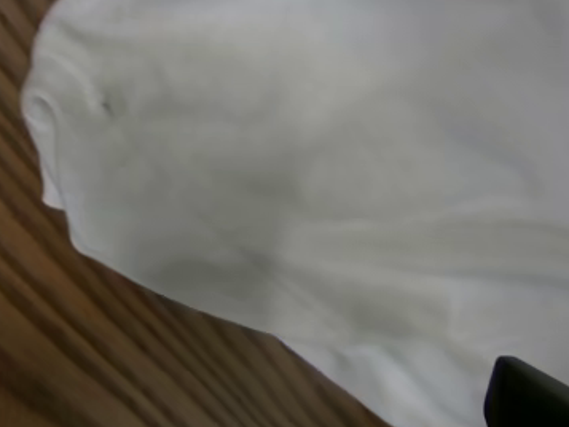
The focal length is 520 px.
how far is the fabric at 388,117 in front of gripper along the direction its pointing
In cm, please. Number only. 9.4
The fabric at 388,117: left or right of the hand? right
